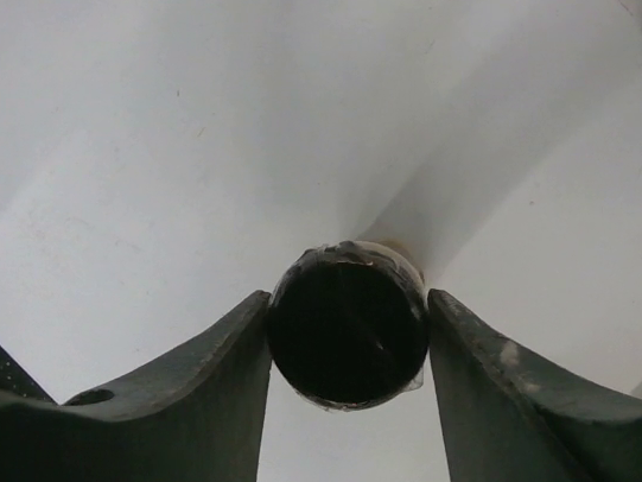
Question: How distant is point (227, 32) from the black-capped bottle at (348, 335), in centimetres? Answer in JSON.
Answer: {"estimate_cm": 15.9}

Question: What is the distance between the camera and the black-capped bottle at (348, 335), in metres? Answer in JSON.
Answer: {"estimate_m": 0.123}

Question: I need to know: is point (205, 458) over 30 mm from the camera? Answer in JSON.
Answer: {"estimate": true}

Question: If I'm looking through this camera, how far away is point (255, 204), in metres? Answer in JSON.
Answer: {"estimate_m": 0.230}

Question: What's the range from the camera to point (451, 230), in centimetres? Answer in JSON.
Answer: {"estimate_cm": 22.4}

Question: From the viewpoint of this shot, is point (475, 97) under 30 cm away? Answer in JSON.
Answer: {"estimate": true}

